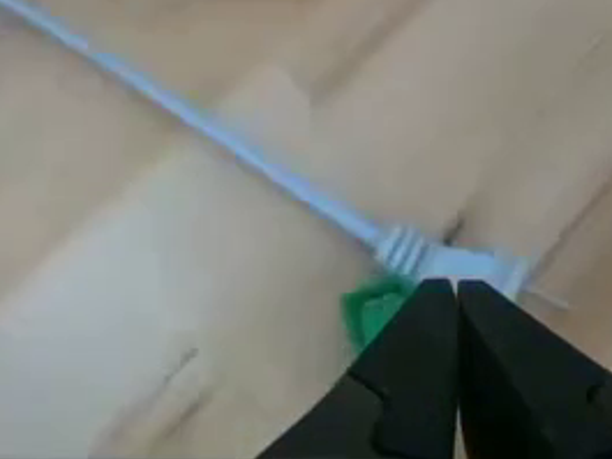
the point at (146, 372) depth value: 0.199 meters
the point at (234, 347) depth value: 0.201 meters
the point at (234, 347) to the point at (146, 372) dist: 0.023 meters
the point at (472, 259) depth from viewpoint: 0.194 meters
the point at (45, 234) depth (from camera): 0.203 meters
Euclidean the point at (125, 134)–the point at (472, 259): 0.099 meters
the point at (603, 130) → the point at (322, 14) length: 0.091 meters
